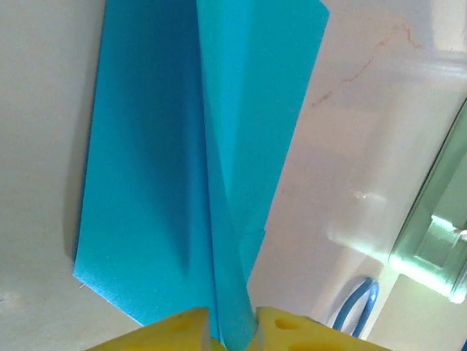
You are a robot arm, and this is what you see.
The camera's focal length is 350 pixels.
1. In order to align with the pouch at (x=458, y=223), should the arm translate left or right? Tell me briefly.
Right for the pouch at (x=458, y=223).
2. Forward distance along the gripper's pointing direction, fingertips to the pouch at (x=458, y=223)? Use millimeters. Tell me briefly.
About 277 millimetres, forward only.
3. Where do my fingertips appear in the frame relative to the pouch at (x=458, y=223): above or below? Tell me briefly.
In the frame, the fingertips are below the pouch at (x=458, y=223).
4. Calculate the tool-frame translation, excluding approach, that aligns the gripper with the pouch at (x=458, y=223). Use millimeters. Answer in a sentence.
It's 267 millimetres right and 129 millimetres down in the gripper's frame.
